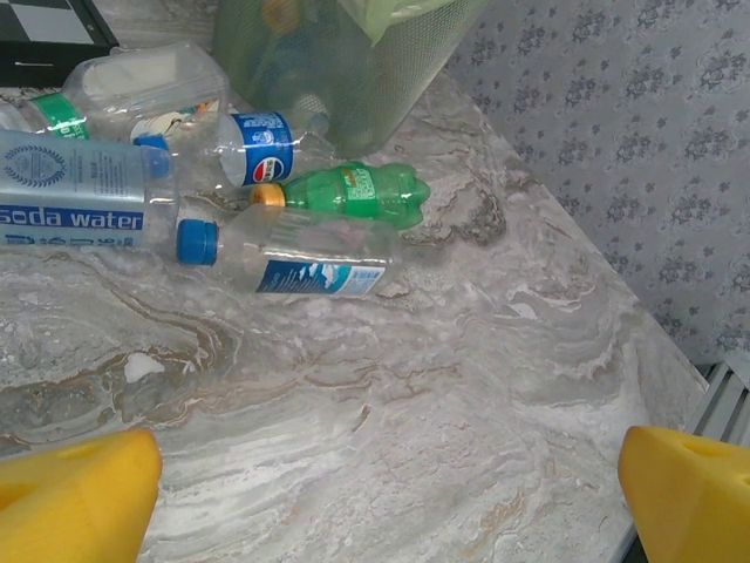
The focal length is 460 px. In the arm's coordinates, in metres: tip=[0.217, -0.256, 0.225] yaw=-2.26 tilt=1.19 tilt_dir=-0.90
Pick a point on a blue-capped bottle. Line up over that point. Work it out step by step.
Blue-capped bottle: at (76, 192)
Spot straight below the gripper: below the image
Error right in the image ≈ -0.123 m
Error up in the image ≈ 0.172 m
Image right, in the arm's axes = (cos(yaw), sin(yaw)) = (cos(-2.26), sin(-2.26)) = (-0.636, -0.772)
Image up, in the arm's axes = (-sin(yaw), cos(yaw)) = (0.772, -0.636)
Move = error right × image right + error up × image up = -0.123 × (-0.636, -0.772) + 0.172 × (0.772, -0.636) = (0.211, -0.014) m
New position = tip + move = (0.217, -0.256) + (0.211, -0.014) = (0.428, -0.270) m
Distance to move = √(0.211² + (-0.014)²) = 0.211 m
Already lined up (within 0.02 m)? 0.211 ≥ 0.02, so no
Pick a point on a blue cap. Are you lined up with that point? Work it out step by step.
Blue cap: at (196, 235)
Spot straight below the gripper: below the image
Error right in the image ≈ -0.056 m
Error up in the image ≈ 0.182 m
Image right, in the arm's axes = (cos(yaw), sin(yaw)) = (cos(-2.26), sin(-2.26)) = (-0.636, -0.772)
Image up, in the arm's axes = (-sin(yaw), cos(yaw)) = (0.772, -0.636)
Move = error right × image right + error up × image up = -0.056 × (-0.636, -0.772) + 0.182 × (0.772, -0.636) = (0.176, -0.073) m
New position = tip + move = (0.217, -0.256) + (0.176, -0.073) = (0.393, -0.329) m
Distance to move = √(0.176² + (-0.073)²) = 0.191 m
Lined up (within 0.02 m)? 0.191 ≥ 0.02, so no
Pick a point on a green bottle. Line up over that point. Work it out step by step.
Green bottle: at (389, 194)
Spot straight below the gripper: below the image
Error right in the image ≈ 0.078 m
Error up in the image ≈ 0.278 m
Image right, in the arm's axes = (cos(yaw), sin(yaw)) = (cos(-2.26), sin(-2.26)) = (-0.636, -0.772)
Image up, in the arm's axes = (-sin(yaw), cos(yaw)) = (0.772, -0.636)
Move = error right × image right + error up × image up = 0.078 × (-0.636, -0.772) + 0.278 × (0.772, -0.636) = (0.165, -0.237) m
New position = tip + move = (0.217, -0.256) + (0.165, -0.237) = (0.382, -0.493) m
Distance to move = √(0.165² + (-0.237)²) = 0.289 m
Already lined up (within 0.02 m)? 0.289 ≥ 0.02, so no
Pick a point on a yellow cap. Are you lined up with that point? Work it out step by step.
Yellow cap: at (270, 194)
Spot straight below the gripper: below the image
Error right in the image ≈ -0.017 m
Error up in the image ≈ 0.240 m
Image right, in the arm's axes = (cos(yaw), sin(yaw)) = (cos(-2.26), sin(-2.26)) = (-0.636, -0.772)
Image up, in the arm's axes = (-sin(yaw), cos(yaw)) = (0.772, -0.636)
Move = error right × image right + error up × image up = -0.017 × (-0.636, -0.772) + 0.240 × (0.772, -0.636) = (0.196, -0.140) m
New position = tip + move = (0.217, -0.256) + (0.196, -0.140) = (0.413, -0.396) m
Distance to move = √(0.196² + (-0.140)²) = 0.241 m
Lined up (within 0.02 m)? 0.241 ≥ 0.02, so no
